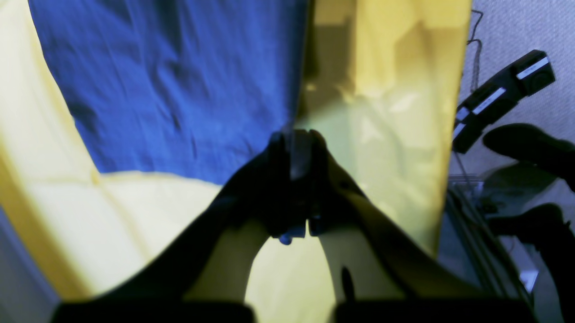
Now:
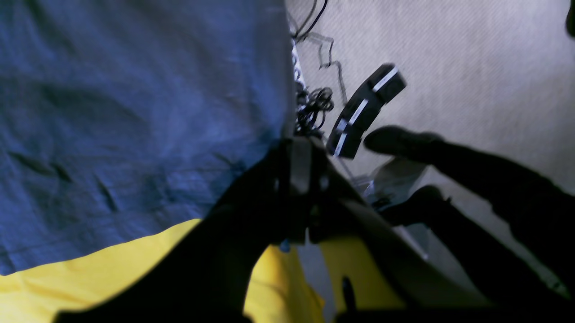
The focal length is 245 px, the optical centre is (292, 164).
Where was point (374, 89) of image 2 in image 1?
[518, 76]
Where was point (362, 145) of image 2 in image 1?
[480, 140]
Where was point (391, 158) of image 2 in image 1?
[514, 162]
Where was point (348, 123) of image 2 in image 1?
[472, 112]
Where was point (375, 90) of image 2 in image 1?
[518, 78]
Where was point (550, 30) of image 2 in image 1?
out of view
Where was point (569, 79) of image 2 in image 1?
out of view
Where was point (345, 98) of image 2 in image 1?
[475, 84]
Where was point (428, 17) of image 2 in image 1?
out of view
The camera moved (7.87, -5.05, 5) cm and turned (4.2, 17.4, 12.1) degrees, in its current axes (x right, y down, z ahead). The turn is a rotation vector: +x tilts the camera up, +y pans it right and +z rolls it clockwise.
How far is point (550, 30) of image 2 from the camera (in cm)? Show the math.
Match in image 1: out of view, so can't triangulate
Depth by eye ≈ 87.9 cm
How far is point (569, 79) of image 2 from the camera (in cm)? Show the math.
Match in image 1: out of view, so can't triangulate
Depth by eye ≈ 98.3 cm
